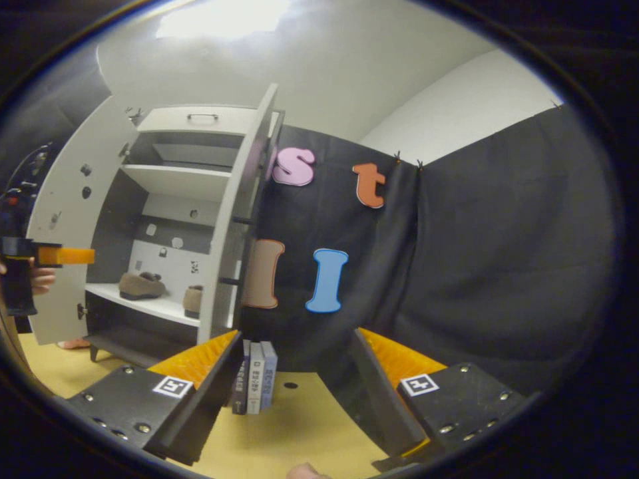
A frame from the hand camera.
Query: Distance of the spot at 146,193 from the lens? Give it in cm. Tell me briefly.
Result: It's 66.6 cm away.
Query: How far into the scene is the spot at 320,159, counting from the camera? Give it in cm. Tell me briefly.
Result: Estimated at 102.3 cm.
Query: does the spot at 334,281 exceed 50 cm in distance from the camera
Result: Yes
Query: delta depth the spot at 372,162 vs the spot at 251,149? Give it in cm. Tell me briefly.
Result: That's about 81.4 cm.
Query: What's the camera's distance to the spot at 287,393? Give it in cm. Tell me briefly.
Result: Around 59.4 cm.
